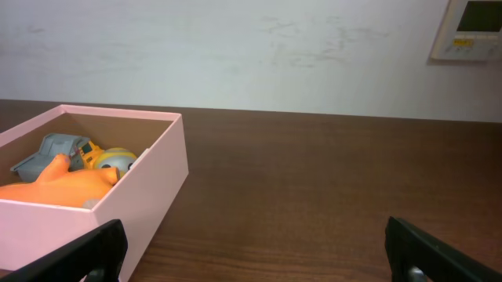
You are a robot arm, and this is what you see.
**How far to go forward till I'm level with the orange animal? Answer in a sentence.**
The orange animal lies ahead of the gripper tips, along the gripper axis, by 5.9 inches.

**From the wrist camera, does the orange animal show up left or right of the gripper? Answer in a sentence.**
Relative to the end effector, the orange animal falls on the left.

